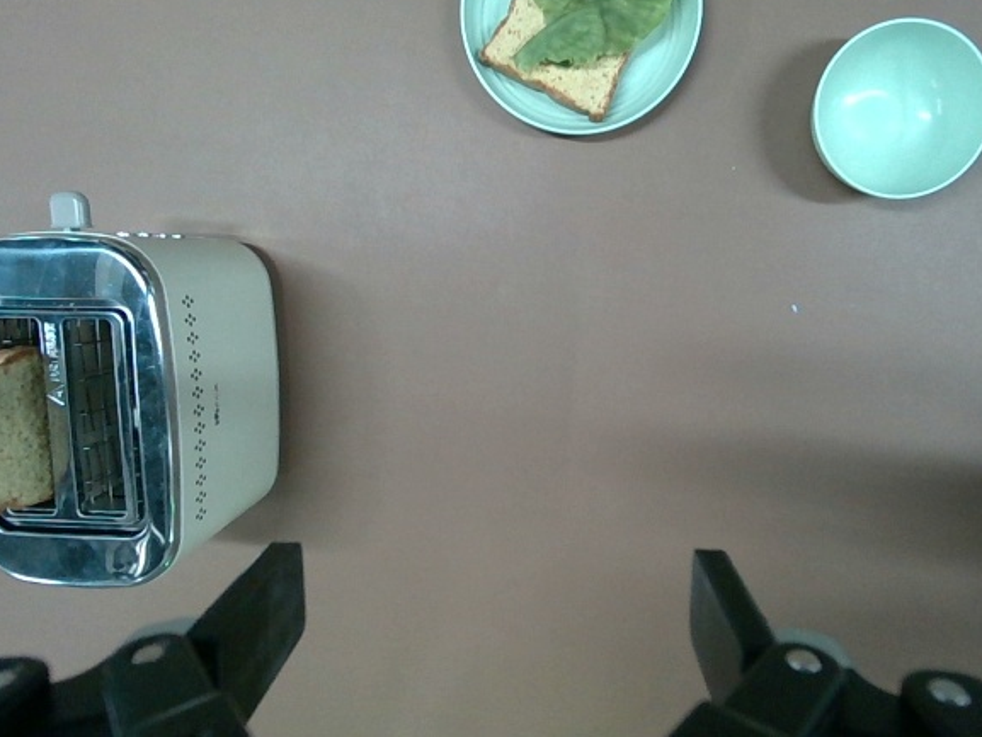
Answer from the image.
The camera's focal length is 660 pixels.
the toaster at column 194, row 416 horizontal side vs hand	Left.
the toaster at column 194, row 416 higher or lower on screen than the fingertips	Higher.
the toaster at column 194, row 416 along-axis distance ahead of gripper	30.9 centimetres.
